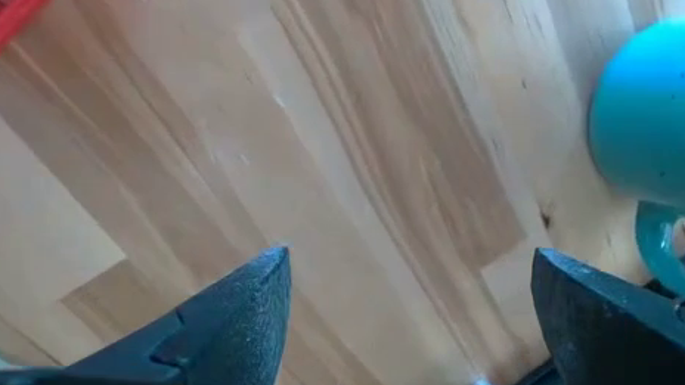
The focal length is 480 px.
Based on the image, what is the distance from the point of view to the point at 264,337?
0.289 ft

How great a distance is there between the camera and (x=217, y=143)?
0.205m

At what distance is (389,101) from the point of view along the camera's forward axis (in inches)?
8.60

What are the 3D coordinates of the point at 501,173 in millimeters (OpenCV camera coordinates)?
(83, -10, 246)

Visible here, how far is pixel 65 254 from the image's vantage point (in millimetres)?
202

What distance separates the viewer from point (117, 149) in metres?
0.195

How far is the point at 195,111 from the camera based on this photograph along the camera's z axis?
198 millimetres

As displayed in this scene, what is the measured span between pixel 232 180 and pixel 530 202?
6.19 inches

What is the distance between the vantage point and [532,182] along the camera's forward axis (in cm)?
25.3

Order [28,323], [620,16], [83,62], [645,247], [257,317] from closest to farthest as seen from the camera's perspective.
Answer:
[257,317], [83,62], [28,323], [620,16], [645,247]

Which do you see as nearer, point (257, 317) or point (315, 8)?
point (257, 317)

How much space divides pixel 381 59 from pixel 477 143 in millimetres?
66

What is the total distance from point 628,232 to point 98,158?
0.288 m

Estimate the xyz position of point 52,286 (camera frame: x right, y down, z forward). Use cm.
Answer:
(-11.9, 3.9, 20.4)

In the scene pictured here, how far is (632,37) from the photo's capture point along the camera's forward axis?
23.9 cm

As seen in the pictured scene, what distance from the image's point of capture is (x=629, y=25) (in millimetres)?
239

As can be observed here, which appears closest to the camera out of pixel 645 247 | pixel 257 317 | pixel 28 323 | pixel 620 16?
pixel 257 317

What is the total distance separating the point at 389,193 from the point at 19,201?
0.152 m

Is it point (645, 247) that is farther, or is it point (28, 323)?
point (645, 247)

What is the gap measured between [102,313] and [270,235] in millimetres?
78

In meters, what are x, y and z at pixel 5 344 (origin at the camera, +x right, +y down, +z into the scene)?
(-0.139, 0.063, 0.206)

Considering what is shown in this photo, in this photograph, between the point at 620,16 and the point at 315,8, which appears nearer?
the point at 315,8

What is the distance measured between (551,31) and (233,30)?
0.151 meters
